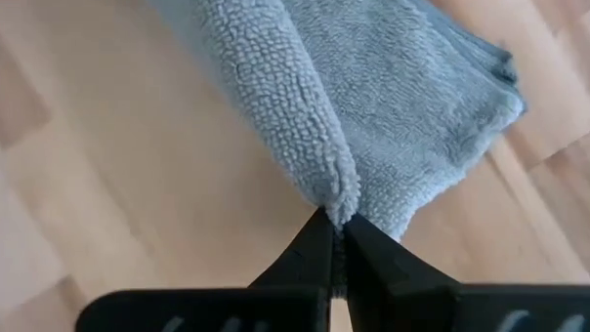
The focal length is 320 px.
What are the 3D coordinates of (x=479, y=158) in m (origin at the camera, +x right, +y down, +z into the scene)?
(0.084, -0.003, 0.141)

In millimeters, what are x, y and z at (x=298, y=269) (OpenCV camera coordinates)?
(1, 21, 63)

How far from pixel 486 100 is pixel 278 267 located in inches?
4.89

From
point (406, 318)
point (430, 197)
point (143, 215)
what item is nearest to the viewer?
point (406, 318)

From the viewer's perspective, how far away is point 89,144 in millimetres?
158

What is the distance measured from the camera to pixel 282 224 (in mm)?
153

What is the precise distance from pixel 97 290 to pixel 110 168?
6.2 centimetres

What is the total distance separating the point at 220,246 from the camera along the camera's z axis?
156 millimetres

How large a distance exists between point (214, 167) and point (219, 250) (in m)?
0.041

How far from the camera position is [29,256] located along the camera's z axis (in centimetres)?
16.3

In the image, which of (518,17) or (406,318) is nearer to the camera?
(406,318)

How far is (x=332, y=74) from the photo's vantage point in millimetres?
141

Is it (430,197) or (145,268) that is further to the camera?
(145,268)

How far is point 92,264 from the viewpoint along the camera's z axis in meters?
0.161

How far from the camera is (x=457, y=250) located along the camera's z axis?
147 millimetres

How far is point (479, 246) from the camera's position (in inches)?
5.77

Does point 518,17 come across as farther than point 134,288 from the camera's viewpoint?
No

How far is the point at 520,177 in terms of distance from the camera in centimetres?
14.4

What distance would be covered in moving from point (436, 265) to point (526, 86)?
94mm

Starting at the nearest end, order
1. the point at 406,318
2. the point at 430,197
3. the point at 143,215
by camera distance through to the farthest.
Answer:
1. the point at 406,318
2. the point at 430,197
3. the point at 143,215

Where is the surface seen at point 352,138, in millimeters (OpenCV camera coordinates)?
(25, -12, 137)

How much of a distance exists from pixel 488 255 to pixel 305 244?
11.7cm

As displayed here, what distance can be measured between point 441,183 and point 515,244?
0.170ft
